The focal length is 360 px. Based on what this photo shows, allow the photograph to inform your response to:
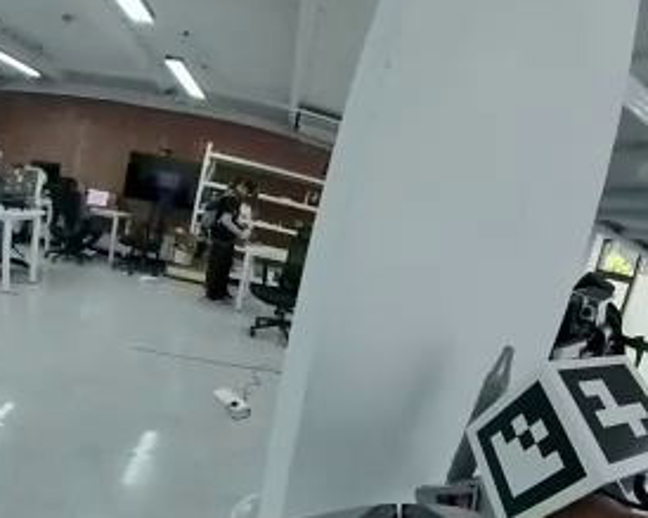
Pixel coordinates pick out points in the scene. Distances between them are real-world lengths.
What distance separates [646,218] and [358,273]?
3.283ft

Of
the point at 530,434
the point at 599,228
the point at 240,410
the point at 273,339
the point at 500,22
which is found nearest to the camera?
the point at 530,434

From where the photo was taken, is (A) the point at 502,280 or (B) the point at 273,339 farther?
(B) the point at 273,339

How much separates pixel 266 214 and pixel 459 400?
4911mm

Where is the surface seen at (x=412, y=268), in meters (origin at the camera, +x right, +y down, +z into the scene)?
(0.060, 0.006, 0.240)

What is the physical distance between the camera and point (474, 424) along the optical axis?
6.77 inches

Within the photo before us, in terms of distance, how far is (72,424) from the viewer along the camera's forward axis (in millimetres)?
1569

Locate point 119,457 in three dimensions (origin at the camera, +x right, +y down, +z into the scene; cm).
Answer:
(-99.2, 86.4, 143.3)

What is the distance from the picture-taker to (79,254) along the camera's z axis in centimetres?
490.2

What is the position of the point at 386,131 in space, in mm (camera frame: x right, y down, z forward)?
(38, -84, 229)

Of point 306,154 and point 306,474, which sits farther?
point 306,154

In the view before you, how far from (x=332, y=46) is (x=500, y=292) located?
359.2 centimetres

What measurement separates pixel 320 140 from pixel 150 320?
3186 mm

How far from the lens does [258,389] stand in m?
2.331

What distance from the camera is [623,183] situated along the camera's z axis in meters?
0.609

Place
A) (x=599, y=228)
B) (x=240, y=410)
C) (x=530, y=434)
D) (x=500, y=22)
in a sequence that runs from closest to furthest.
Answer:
(x=530, y=434)
(x=500, y=22)
(x=599, y=228)
(x=240, y=410)

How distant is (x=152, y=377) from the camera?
7.273 ft

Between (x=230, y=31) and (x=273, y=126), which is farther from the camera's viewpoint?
(x=273, y=126)

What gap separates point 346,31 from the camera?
2.906m

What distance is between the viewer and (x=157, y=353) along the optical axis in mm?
2580

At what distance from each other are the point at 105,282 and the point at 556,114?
483.3 centimetres

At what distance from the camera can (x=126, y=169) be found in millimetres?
5018

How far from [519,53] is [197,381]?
246.5 centimetres
